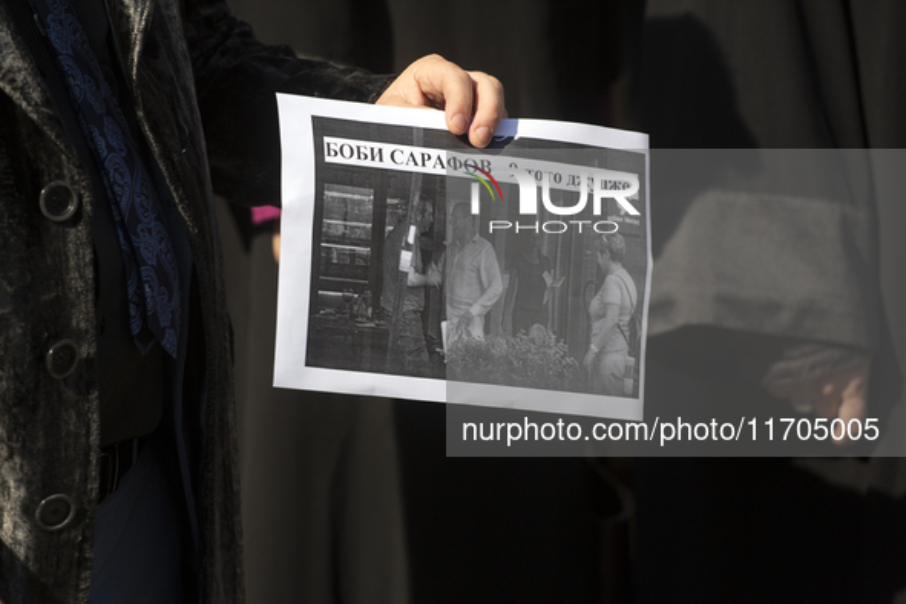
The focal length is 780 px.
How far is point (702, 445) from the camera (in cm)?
78.4
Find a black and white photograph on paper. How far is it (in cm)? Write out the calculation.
Position in the image: (462, 261)
Opposite edges: (284, 224), (646, 298)
Size in pixels = sqrt((646 - 284)**2 + (298 - 224)**2) = 369 px
Physical size ~ 29.0 cm
Distance = focal length * physical size / size in pixels = 780 * 29.0 / 369 = 61.3 cm
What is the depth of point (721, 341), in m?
0.758
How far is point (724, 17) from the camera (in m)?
0.762
